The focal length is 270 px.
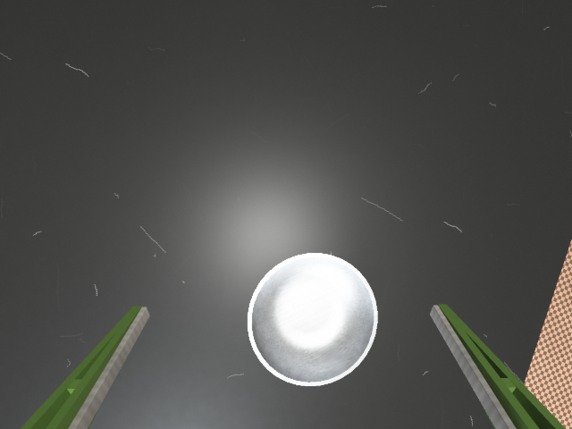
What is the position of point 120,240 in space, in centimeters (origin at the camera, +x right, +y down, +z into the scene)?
(-13.7, 2.2, 22.0)

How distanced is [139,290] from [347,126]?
0.751ft

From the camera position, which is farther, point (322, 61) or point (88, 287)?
point (322, 61)

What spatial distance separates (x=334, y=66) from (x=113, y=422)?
35.7 cm

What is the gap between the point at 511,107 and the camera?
0.258 metres

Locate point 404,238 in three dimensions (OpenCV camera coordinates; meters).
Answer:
(0.109, 0.022, 0.245)

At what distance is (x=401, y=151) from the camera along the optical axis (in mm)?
246

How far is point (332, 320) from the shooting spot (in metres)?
0.233

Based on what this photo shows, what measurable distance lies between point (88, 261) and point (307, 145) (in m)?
0.208

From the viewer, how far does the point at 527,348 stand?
0.255 meters

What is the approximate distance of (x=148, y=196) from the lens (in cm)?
22.3

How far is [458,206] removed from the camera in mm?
251

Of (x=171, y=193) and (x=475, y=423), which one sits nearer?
(x=171, y=193)

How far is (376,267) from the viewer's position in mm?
242

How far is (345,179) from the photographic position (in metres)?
0.240

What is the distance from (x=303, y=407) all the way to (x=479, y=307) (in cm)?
18.7
